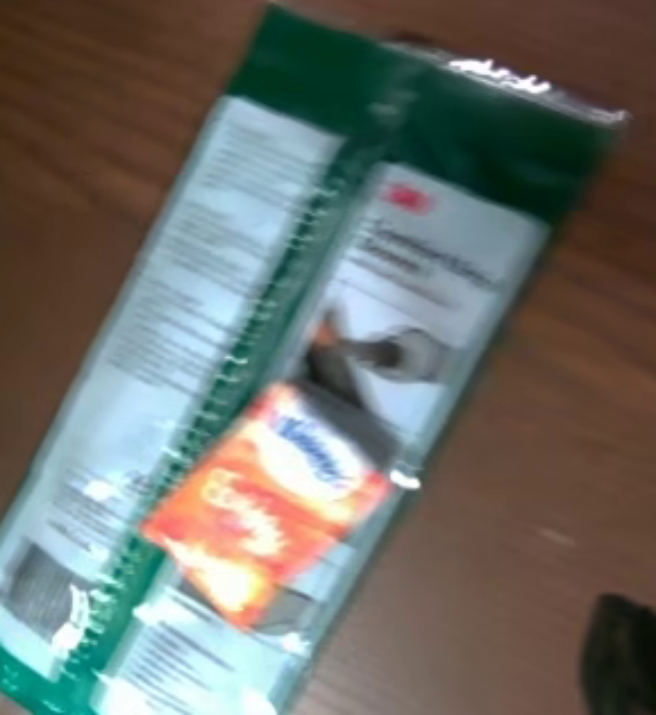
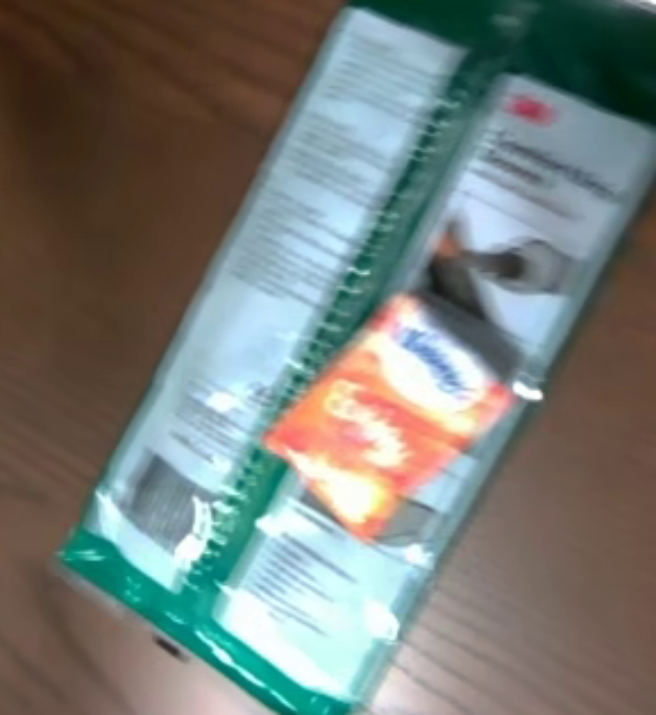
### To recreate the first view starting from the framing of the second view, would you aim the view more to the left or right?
right

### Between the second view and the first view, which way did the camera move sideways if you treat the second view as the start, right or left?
right

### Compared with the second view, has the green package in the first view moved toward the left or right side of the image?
left

